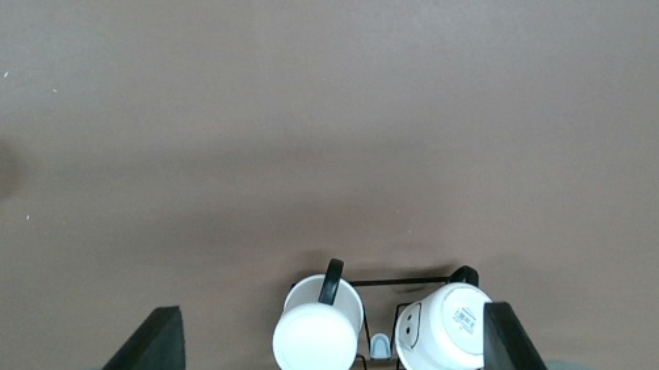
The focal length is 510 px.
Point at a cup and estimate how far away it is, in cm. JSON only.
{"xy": [317, 332], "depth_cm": 50.9}
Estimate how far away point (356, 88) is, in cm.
62.9
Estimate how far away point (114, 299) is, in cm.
67.2
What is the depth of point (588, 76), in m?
0.623
